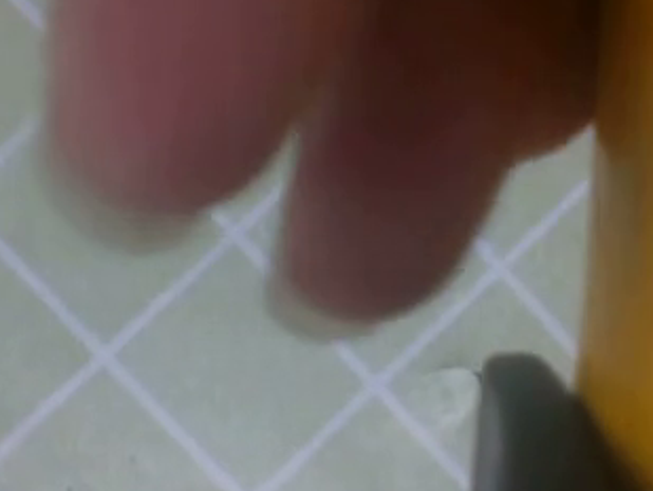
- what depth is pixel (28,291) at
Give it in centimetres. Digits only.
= 30.5
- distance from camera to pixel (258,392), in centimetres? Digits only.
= 31.6
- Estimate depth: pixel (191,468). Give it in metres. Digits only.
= 0.311
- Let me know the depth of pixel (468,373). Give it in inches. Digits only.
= 13.0
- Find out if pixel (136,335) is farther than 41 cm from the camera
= nope
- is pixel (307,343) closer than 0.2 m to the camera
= nope
